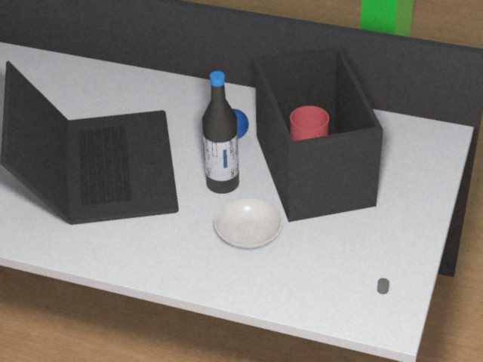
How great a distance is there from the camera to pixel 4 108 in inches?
86.64

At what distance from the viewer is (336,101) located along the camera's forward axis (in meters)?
2.379

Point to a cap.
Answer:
(383,286)

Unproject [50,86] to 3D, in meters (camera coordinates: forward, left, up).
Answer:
(2.589, 0.488, 0.241)

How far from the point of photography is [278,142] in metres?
2.157

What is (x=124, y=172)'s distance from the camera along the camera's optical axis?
2322 millimetres

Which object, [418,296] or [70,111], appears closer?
[418,296]

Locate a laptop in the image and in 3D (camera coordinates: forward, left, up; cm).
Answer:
(87, 157), at (236.2, 35.9, 5.4)

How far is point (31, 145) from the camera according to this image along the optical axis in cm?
221.8

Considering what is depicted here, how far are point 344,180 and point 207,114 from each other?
1.058 ft

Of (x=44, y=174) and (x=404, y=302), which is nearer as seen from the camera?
(x=404, y=302)

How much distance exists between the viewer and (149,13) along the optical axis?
2.623 m

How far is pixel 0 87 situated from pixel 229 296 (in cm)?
92.8

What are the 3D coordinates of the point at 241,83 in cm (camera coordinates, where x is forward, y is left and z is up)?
(267.7, -0.1, 25.8)

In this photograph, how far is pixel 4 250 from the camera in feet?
7.107

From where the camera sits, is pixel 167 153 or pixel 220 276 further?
pixel 167 153

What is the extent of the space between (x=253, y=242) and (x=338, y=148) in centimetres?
27.1

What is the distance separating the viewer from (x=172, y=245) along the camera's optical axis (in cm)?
216.3

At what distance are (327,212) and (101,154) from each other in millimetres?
552
